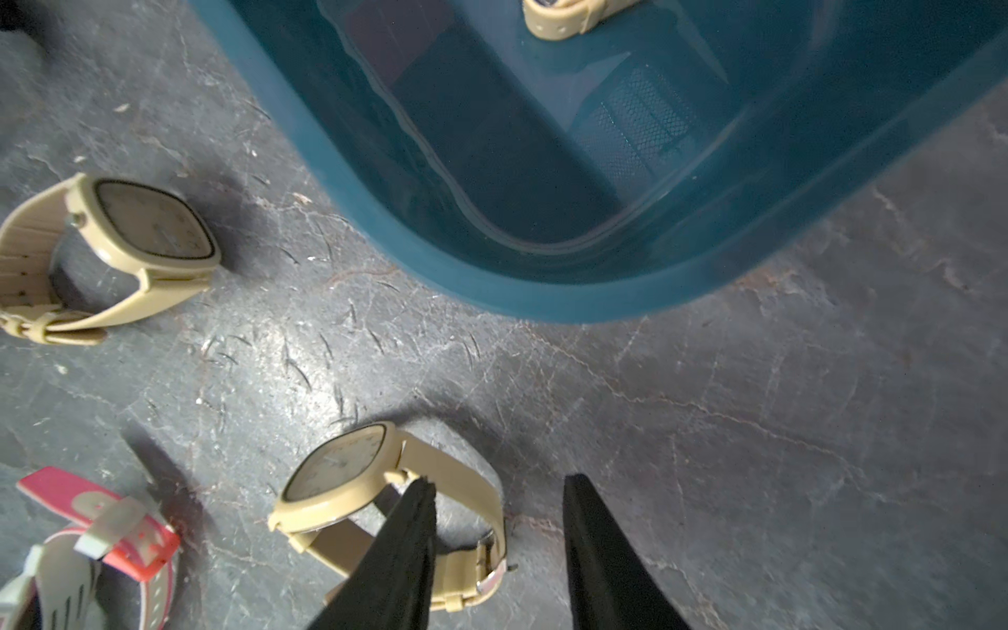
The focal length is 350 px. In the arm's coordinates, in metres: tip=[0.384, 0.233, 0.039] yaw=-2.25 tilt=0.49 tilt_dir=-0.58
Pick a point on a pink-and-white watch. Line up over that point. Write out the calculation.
Pink-and-white watch: at (117, 534)
Spot straight below the gripper: (503, 463)
Gap right in the image ≈ -0.126 m
Gap up in the image ≈ -0.019 m
Image right, in the arm's axes = (cos(yaw), sin(yaw)) = (cos(-2.25), sin(-2.25)) = (-0.628, -0.778)
Image up, in the arm's axes = (-sin(yaw), cos(yaw)) = (0.778, -0.628)
Move = gap right * image right + gap up * image up = -0.126 * (-0.628, -0.778) + (-0.019) * (0.778, -0.628) = (0.064, 0.110) m
Goal = tip + move = (0.384, 0.233) + (0.064, 0.110) = (0.448, 0.343) m
Distance to move = sqrt(0.064^2 + 0.110^2) = 0.127 m
Lined up before the move (within 0.02 m)? 0.127 >= 0.02, so no
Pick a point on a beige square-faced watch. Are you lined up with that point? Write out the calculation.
Beige square-faced watch: at (145, 232)
Spot straight below the gripper: (503, 463)
Gap right in the image ≈ -0.107 m
Gap up in the image ≈ 0.070 m
Image right, in the arm's axes = (cos(yaw), sin(yaw)) = (cos(-2.25), sin(-2.25)) = (-0.628, -0.778)
Image up, in the arm's axes = (-sin(yaw), cos(yaw)) = (0.778, -0.628)
Move = gap right * image right + gap up * image up = -0.107 * (-0.628, -0.778) + 0.070 * (0.778, -0.628) = (0.122, 0.039) m
Goal = tip + move = (0.384, 0.233) + (0.122, 0.039) = (0.506, 0.272) m
Distance to move = sqrt(0.122^2 + 0.039^2) = 0.128 m
Lined up (within 0.02 m)? 0.128 >= 0.02, so no
